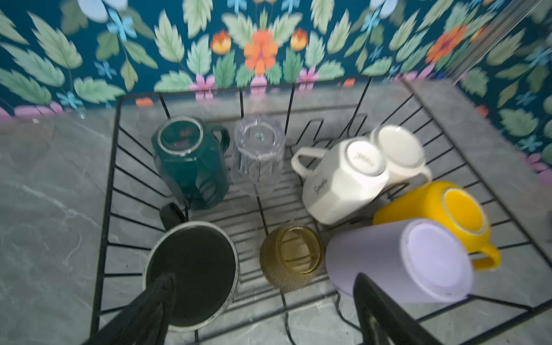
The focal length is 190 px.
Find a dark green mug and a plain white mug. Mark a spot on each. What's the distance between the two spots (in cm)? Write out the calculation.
Dark green mug: pixel (188, 158), depth ≈ 19.7 cm
Plain white mug: pixel (348, 180), depth ≈ 20.9 cm
Gap in the image plane ≈ 16.9 cm
Depth gap = 20.9 - 19.7 = 1.2 cm
Distance = sqrt(gap in the image plane^2 + depth gap^2) = sqrt(16.9^2 + 1.2^2) = 16.9 cm
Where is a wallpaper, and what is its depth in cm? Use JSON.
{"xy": [83, 52], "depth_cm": 31.9}
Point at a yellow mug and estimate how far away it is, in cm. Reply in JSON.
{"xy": [440, 201], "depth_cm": 21.4}
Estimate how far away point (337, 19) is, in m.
0.381
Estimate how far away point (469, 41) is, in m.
0.509
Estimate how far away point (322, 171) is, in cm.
23.7
